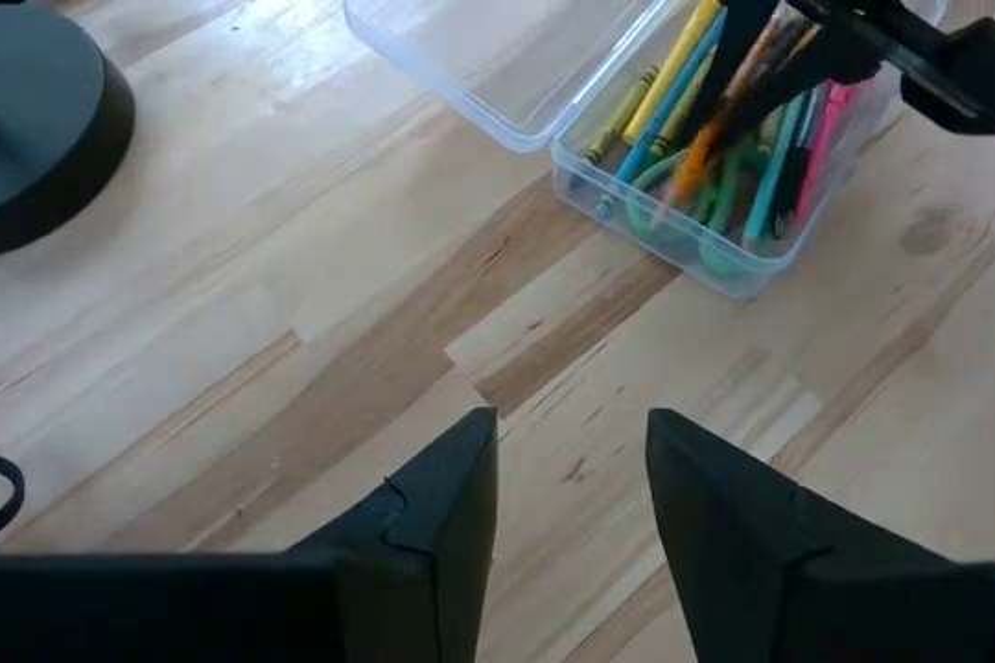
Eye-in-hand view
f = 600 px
The yellow stick at <688, 45> stays put; if you carried the box at <535, 63> there, would you move it right or left across the image? right
How should the yellow-green crayon at <614, 129> be displaced, using the camera's left/right, up/down and forward/back directions, so that it sits where the yellow stick at <688, 45> is? I need it in cm. No need to be exact. 4 centimeters right / 5 centimeters up / 1 centimeter forward
